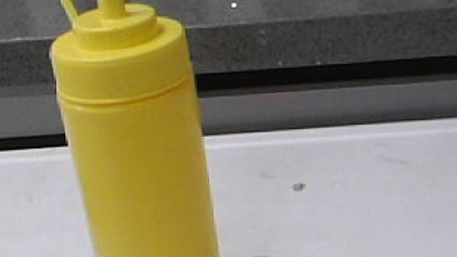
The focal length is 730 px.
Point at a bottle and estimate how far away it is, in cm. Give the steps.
Pixel: (122, 67)
Edge pixels: (68, 141), (199, 114)
Size in pixels = √((199 - 68)² + (141 - 114)²) = 134 px
Real size ≈ 6.0 cm
Depth = focal length · real size / size in pixels = 730 · 6.0 / 134 = 32.7 cm
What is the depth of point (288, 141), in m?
0.583
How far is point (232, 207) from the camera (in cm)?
50.3
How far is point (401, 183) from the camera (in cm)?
50.8
